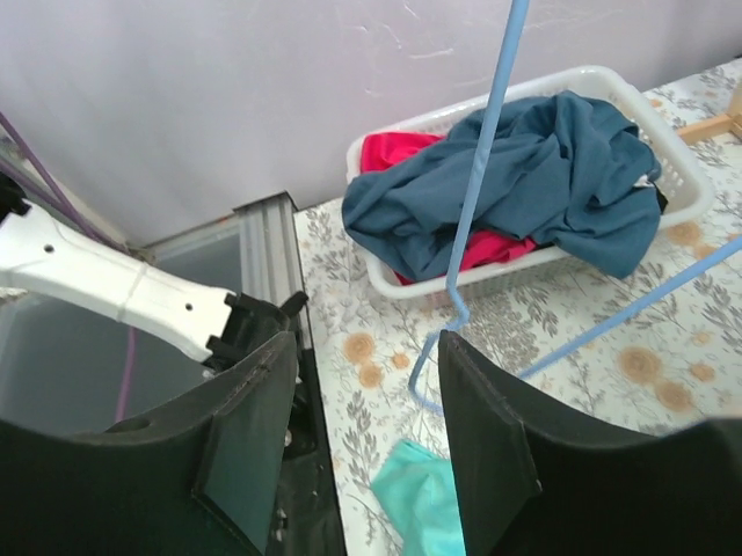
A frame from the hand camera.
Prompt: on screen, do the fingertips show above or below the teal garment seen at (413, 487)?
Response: Above.

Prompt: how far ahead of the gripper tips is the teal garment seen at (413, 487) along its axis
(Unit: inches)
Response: 2 inches.

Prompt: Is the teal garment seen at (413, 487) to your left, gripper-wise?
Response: No.

